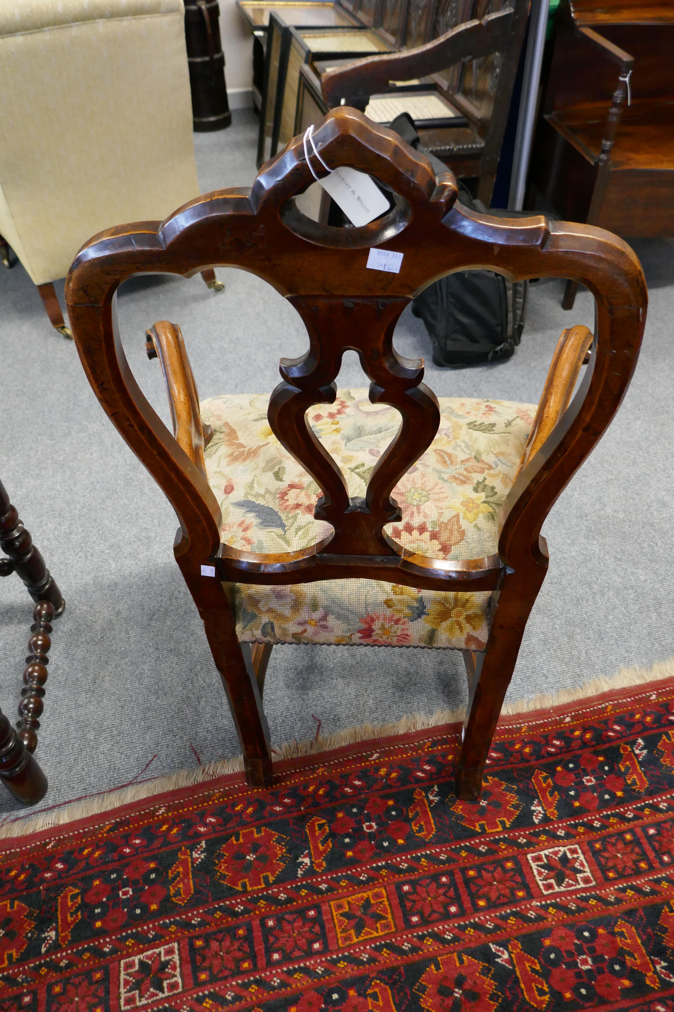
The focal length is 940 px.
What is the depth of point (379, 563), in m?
1.33
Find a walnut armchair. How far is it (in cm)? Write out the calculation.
Location: (340, 477)
Opposite edges: (330, 112), (461, 795)
Span in the image = √((461 - 330)² + (795 - 112)²) = 695 px
Actual span ≈ 94.3 cm
Depth = focal length × actual span / span in the image = 940 × 94.3 / 695 = 127.5 cm
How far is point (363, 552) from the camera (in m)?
1.32
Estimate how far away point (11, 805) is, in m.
1.79
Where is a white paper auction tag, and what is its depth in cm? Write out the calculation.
Location: (349, 188)
Opposite edges: (303, 142), (378, 217)
Span in the image = √((378 - 303)² + (217 - 142)²) = 106 px
Actual span ≈ 11.0 cm
Depth = focal length × actual span / span in the image = 940 × 11.0 / 106 = 97.5 cm
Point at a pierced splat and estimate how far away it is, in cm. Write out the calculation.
Location: (383, 389)
Opposite edges: (347, 299), (363, 555)
Span in the image = √((363 - 347)² + (555 - 299)²) = 256 px
Actual span ≈ 30.3 cm
Depth = focal length × actual span / span in the image = 940 × 30.3 / 256 = 111.3 cm
